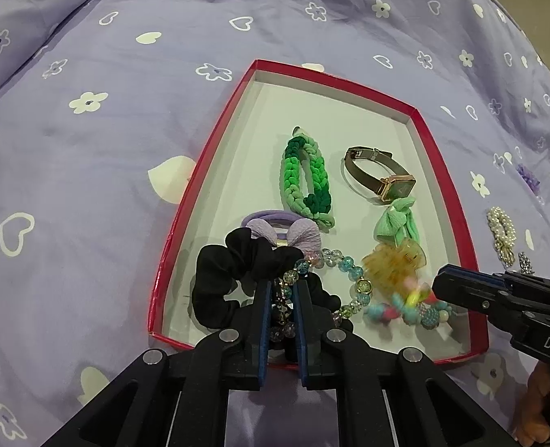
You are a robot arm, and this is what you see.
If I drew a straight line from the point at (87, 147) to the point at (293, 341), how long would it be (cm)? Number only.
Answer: 20.8
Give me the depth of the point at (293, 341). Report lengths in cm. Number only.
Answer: 11.4
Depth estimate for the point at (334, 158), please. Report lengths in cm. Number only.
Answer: 21.3
